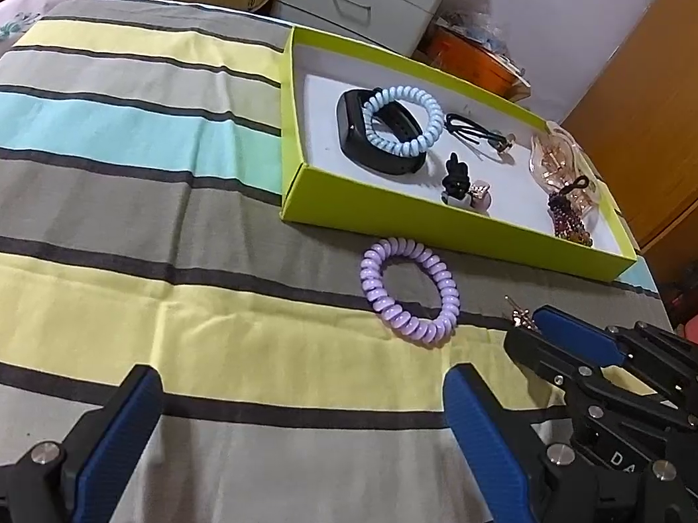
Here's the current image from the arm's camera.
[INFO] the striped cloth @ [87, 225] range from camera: 15.4 centimetres
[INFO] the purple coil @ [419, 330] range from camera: 17.0 centimetres
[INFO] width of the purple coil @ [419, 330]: 5.4 centimetres
